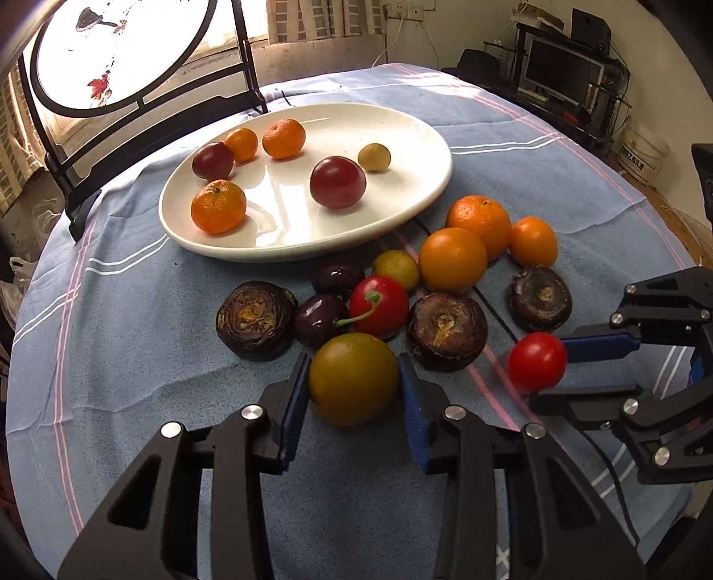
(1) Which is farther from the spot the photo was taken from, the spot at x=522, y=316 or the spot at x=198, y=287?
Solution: the spot at x=198, y=287
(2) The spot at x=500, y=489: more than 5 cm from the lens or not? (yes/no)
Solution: yes
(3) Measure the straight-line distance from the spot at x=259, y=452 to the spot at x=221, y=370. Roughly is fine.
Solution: 8 cm
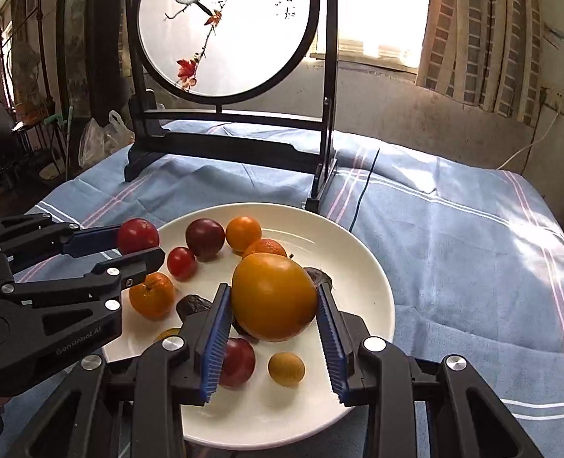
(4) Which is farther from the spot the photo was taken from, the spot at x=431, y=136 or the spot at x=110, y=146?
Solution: the spot at x=110, y=146
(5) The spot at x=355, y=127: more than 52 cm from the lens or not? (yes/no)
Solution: yes
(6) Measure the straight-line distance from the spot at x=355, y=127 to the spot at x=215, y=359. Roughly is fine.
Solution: 106 cm
